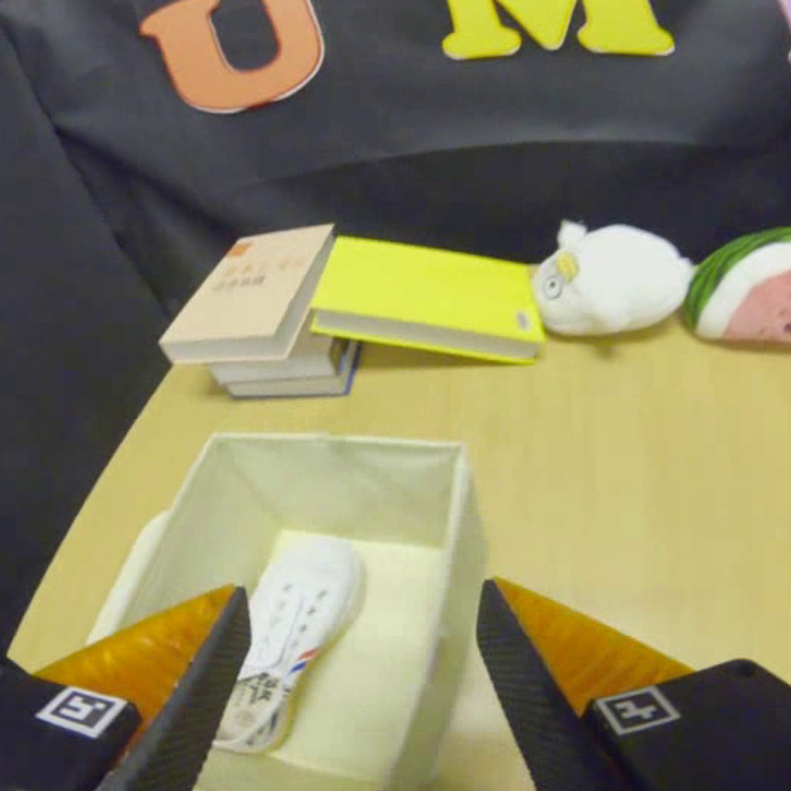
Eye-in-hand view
How far is the yellow-covered notebook at (404, 294) from me, looking through this camera, in centimeters? Roughly is fine.
Approx. 54 centimeters.

Before I go further, how long is the yellow-covered notebook at (404, 294), in centimeters? Roughly is fine.
Approx. 26 centimeters.

Could you tell me how far apart the yellow-covered notebook at (404, 294) and the white shoe at (303, 603) really are, in centimeters? Roughly is fine.
Approx. 38 centimeters.

Please tell me whether the white shoe at (303, 603) or the white plush toy at (612, 279) is farther from the camera.
The white plush toy.

